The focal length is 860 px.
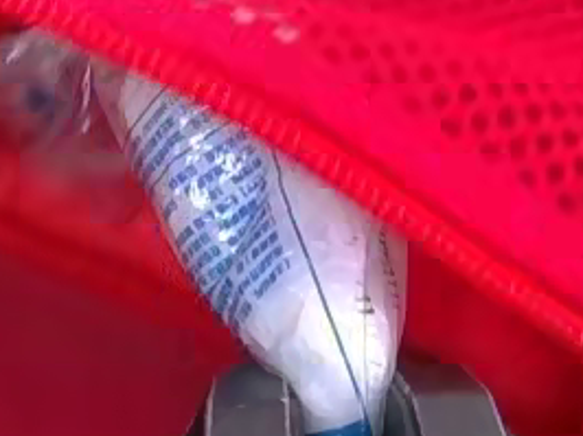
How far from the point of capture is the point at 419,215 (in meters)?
0.082

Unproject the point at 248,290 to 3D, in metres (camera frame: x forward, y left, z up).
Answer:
(0.081, 0.004, -0.007)

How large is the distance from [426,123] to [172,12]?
0.027 meters

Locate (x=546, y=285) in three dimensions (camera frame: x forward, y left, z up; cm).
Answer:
(8.4, -2.5, -0.7)

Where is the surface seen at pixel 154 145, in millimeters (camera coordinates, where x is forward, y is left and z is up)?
(88, 14, 7)

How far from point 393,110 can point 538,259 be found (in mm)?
20

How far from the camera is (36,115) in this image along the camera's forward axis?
0.101 metres

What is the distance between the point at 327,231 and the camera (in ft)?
0.264

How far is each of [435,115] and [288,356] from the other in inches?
1.18

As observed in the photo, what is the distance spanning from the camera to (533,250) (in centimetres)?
8.5

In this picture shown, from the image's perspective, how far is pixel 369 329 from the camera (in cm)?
7.9

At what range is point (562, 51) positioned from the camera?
0.364 feet

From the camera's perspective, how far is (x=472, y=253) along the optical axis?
83 millimetres

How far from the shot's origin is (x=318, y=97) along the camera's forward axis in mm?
82

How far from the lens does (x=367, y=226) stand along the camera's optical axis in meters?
0.083

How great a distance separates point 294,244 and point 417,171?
0.045 feet

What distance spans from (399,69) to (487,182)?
0.015m
